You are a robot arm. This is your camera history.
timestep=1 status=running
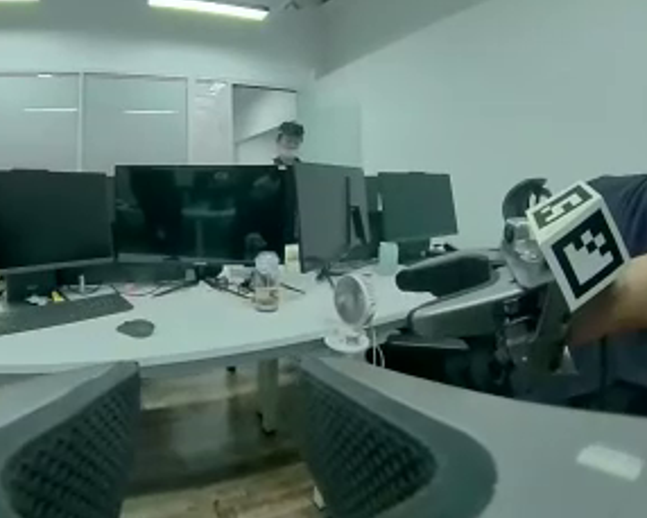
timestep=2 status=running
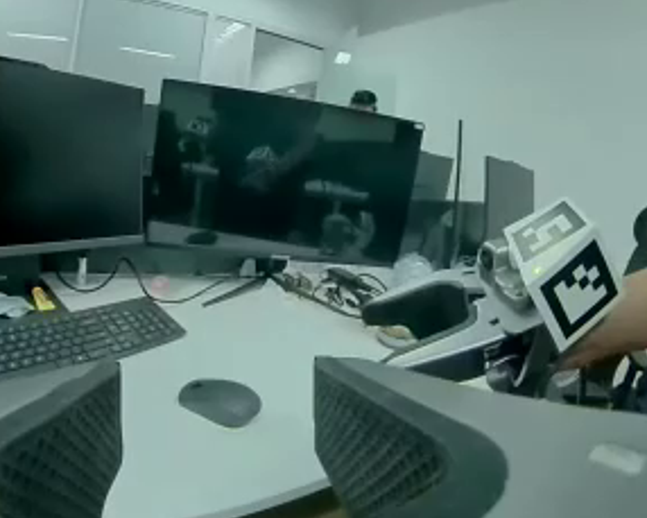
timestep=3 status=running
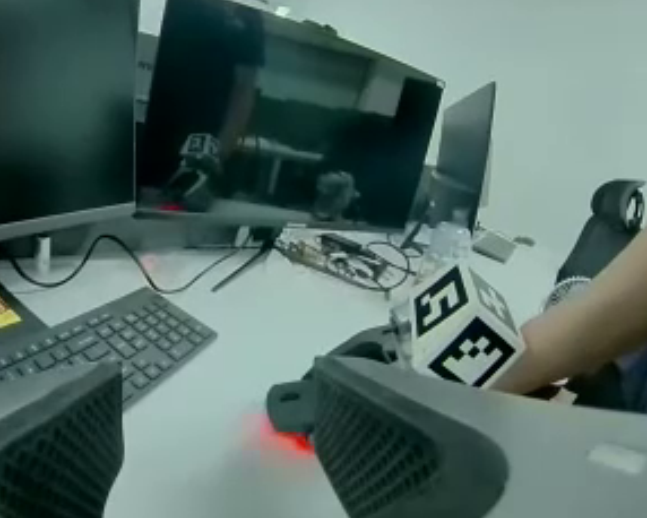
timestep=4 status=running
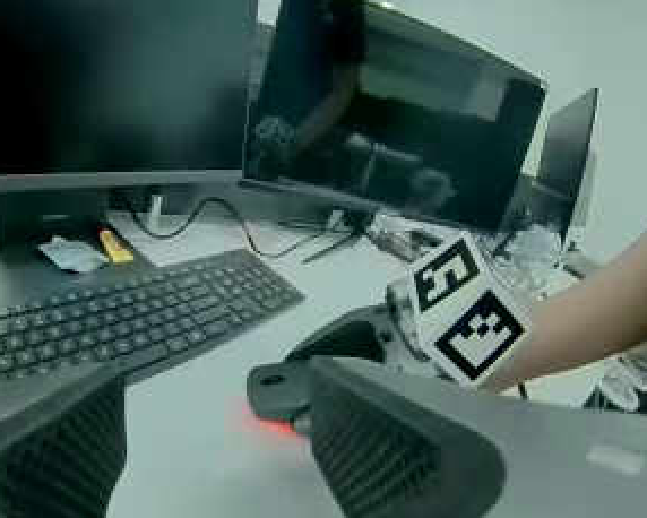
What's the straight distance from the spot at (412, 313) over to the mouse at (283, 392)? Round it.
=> about 12 centimeters
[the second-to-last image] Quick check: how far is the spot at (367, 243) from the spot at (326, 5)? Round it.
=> about 322 centimeters
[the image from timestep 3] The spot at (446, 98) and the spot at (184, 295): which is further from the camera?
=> the spot at (446, 98)
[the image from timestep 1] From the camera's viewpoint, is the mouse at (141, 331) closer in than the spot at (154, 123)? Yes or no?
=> yes
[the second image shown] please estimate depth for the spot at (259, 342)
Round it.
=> about 62 centimeters
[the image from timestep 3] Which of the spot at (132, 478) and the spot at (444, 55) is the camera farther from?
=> the spot at (444, 55)
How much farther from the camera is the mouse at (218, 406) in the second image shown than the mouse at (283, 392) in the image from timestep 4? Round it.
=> 14 centimeters
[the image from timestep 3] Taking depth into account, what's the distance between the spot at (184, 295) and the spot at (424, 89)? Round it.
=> about 64 centimeters
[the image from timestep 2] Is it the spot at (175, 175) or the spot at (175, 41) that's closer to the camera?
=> the spot at (175, 175)
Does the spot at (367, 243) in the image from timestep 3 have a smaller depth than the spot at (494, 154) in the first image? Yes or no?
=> yes
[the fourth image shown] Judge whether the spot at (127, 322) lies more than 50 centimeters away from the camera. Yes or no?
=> no
